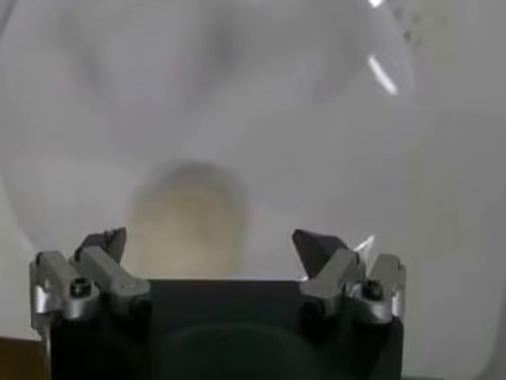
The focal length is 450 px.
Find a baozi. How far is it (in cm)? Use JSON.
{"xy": [189, 208], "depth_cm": 33.4}
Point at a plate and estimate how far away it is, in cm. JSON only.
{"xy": [199, 59], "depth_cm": 33.4}
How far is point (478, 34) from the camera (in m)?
0.38
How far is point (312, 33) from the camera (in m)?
0.34
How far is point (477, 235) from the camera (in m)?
0.40
